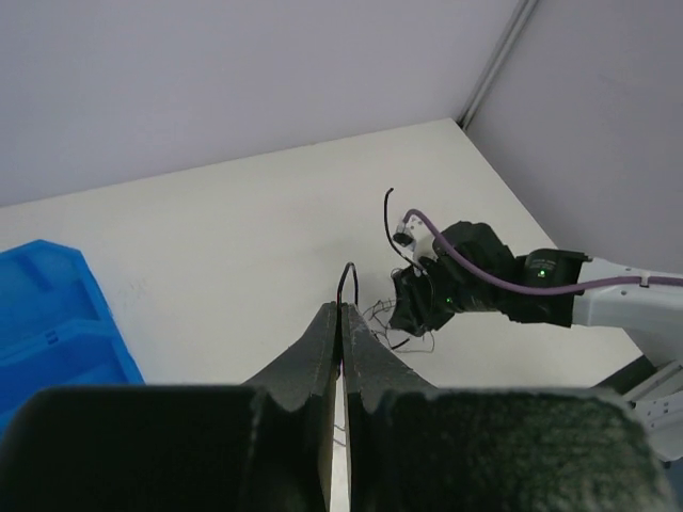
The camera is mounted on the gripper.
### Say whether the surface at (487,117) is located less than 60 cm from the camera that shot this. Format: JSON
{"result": false}

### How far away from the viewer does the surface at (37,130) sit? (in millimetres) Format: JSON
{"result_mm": 652}

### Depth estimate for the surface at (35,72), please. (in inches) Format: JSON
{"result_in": 22.9}

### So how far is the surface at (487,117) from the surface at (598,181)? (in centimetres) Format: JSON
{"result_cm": 33.1}

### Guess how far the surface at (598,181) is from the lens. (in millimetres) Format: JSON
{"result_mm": 862}

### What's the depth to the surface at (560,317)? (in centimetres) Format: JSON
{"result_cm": 43.7}

